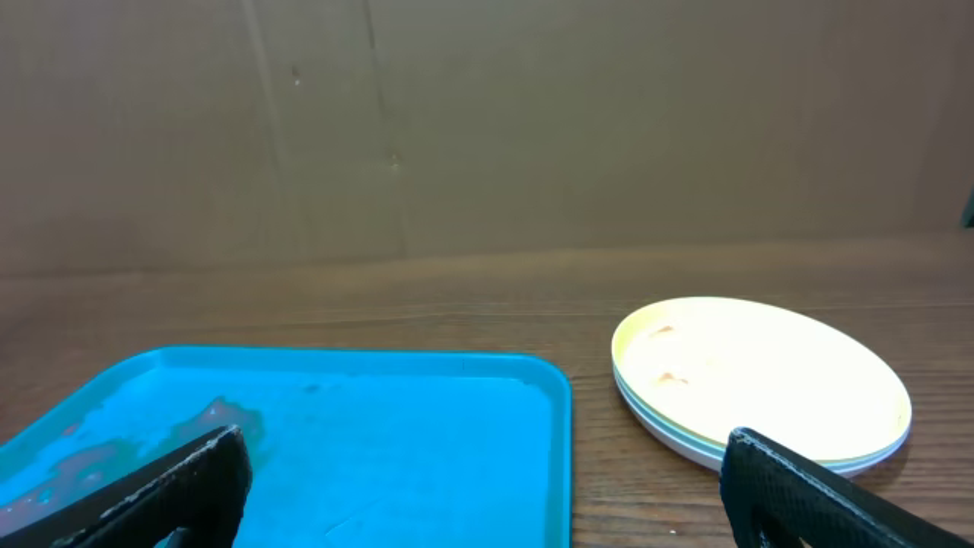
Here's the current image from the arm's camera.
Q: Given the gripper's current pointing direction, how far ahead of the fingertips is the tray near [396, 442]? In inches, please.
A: Approx. 7.6 inches.
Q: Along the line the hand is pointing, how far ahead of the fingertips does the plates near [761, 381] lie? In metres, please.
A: 0.221 metres more.
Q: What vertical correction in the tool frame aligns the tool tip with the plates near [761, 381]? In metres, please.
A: Shift 0.149 metres down.
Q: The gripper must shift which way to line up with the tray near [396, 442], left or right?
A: I'd say left.
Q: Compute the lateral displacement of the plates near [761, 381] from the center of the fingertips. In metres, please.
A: Approximately 0.201 metres right.
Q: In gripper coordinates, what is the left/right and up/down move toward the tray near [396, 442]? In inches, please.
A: The gripper should go 2.4 inches left and 7.2 inches down.
